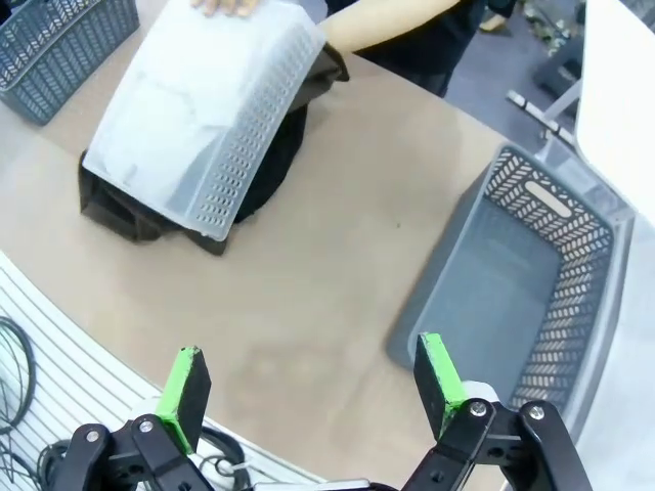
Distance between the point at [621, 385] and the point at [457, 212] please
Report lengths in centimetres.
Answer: Close to 65.6cm.
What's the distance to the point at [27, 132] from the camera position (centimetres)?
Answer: It's roughly 48.1cm from the lens.
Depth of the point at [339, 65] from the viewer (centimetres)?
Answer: Looks like 48.0cm.
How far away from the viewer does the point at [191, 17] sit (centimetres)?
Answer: About 34.6cm from the camera.
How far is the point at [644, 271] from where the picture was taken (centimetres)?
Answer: That's 70.6cm.
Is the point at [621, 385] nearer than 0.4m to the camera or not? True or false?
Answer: false
